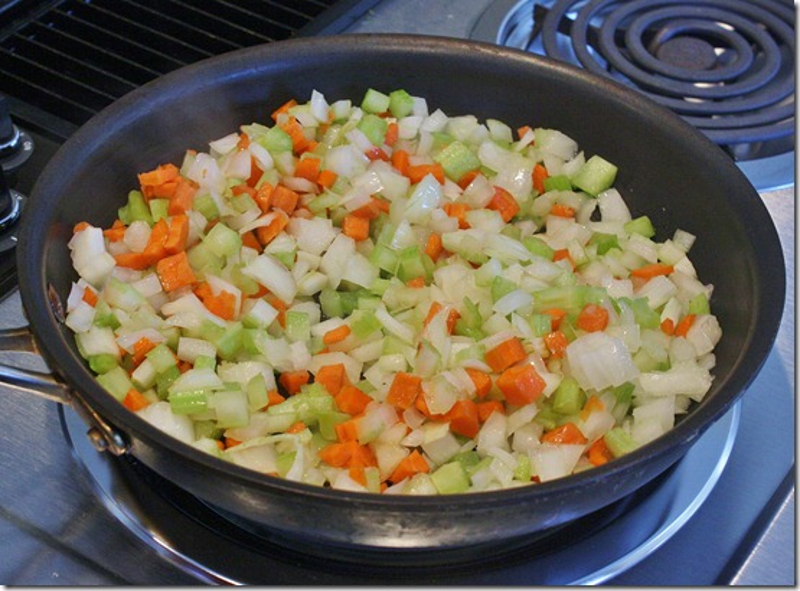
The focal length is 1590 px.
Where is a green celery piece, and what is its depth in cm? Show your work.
Position in the image: (457, 160)
Endpoints: (434, 156), (479, 165)
Span in pixels = sqrt((479 - 434)^2 + (165 - 156)^2) = 46 px
Real span: about 2.0 cm
Distance = focal length * real span / span in pixels = 1590 * 2.0 / 46 = 69.1 cm
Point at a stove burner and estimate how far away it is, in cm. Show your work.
Position in the image: (492, 567)
Endpoints: (129, 526), (705, 498)
Span in pixels = sqrt((705 - 129)^2 + (526 - 498)^2) = 577 px
Real span: about 21.1 cm
Distance = focal length * real span / span in pixels = 1590 * 21.1 / 577 = 58.1 cm
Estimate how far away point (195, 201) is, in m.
0.662
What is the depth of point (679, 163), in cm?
65.4
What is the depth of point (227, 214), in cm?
66.8
